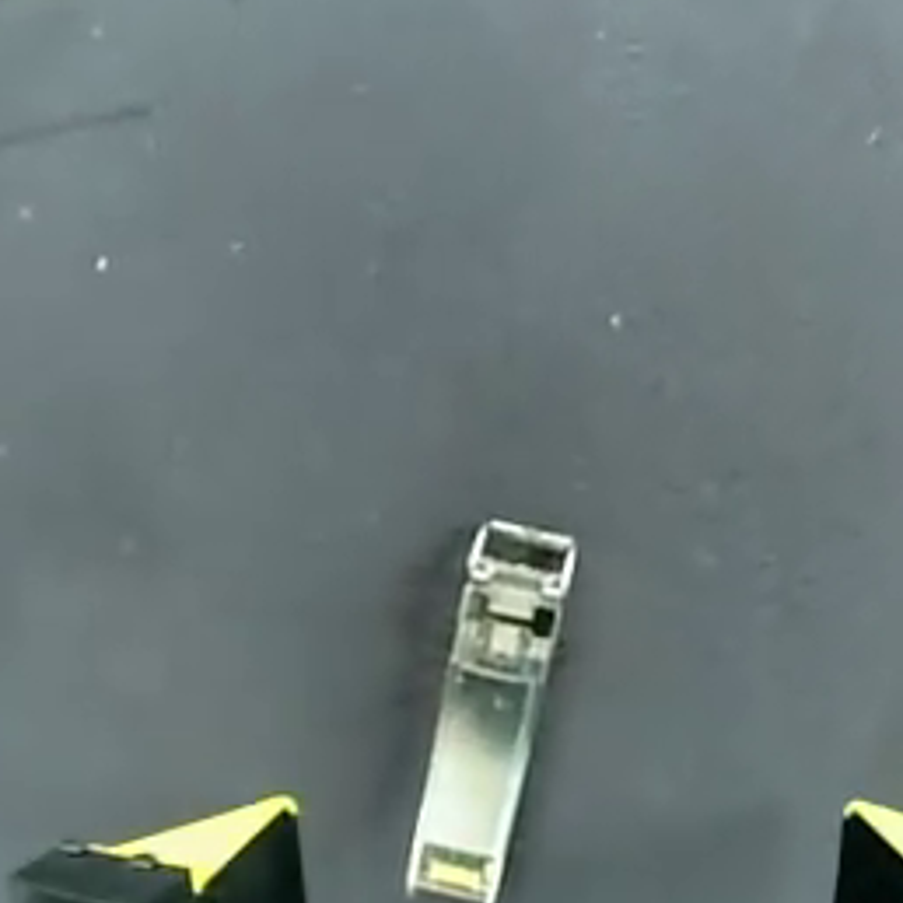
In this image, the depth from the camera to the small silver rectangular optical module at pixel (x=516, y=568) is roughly 4.1 inches.
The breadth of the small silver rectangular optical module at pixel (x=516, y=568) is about 0.6 inches.
